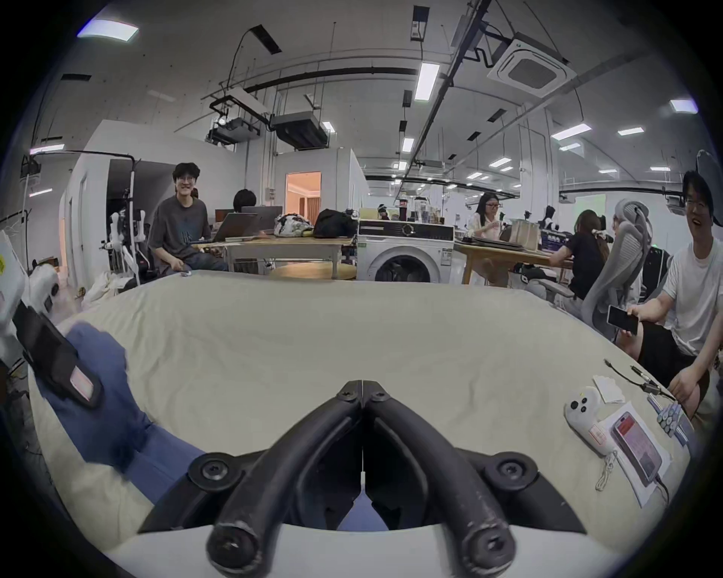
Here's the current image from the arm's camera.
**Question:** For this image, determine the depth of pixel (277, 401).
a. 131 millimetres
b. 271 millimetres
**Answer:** b

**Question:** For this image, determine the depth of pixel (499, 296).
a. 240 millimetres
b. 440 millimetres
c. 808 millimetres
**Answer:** c

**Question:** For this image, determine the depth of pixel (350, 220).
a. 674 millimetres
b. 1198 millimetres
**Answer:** b

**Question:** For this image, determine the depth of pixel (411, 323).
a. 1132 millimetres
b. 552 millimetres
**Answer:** b

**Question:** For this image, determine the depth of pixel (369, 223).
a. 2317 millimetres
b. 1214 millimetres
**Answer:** b

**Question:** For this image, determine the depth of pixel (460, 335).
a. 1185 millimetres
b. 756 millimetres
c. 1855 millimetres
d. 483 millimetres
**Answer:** d

